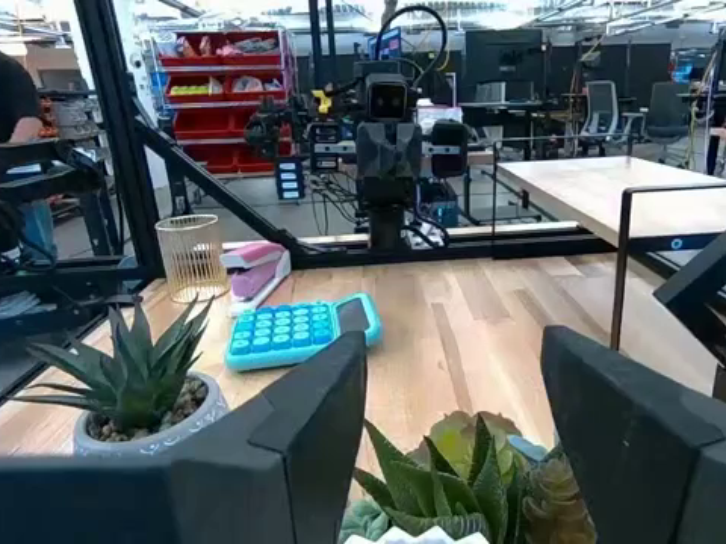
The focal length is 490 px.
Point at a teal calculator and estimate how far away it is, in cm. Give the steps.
Position in the image: (283, 333)
Endpoints: (229, 342), (378, 321)
Apparent size = √((378 - 229)² + (342 - 321)²) = 150 px
Actual size ≈ 14.9 cm
Distance = focal length × actual size / apparent size = 490 × 14.9 / 150 = 48.7 cm
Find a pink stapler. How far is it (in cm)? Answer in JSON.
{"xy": [259, 259], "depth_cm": 63.0}
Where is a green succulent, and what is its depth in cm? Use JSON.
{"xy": [132, 380], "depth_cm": 28.9}
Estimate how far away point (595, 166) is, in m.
0.631
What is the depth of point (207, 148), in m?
5.080
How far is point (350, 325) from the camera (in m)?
0.505
